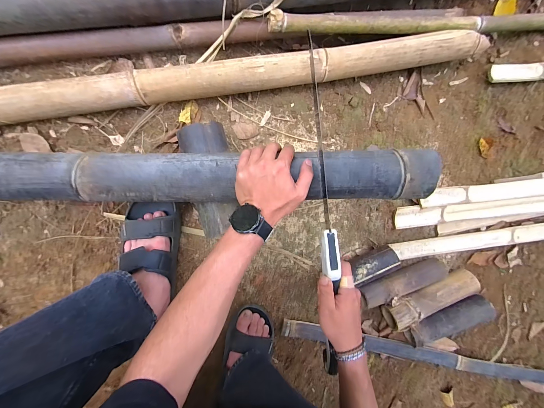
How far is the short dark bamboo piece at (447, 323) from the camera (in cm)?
64.0
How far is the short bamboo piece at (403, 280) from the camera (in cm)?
62.1
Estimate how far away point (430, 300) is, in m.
0.600
